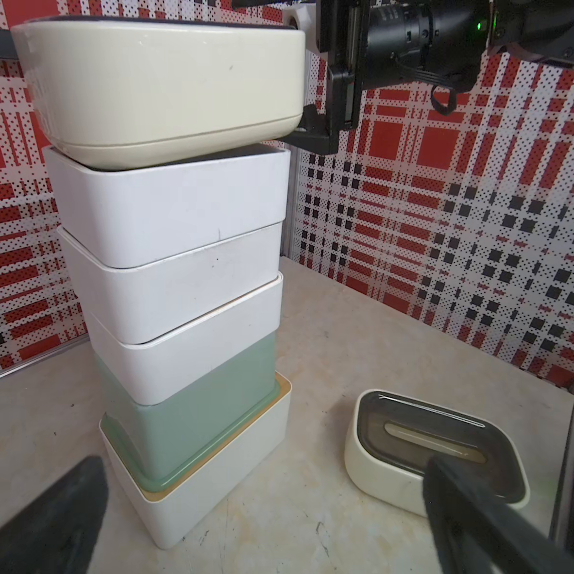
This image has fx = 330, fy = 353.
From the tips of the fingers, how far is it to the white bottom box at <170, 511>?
approx. 297 mm

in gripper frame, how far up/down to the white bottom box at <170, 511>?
246 mm down

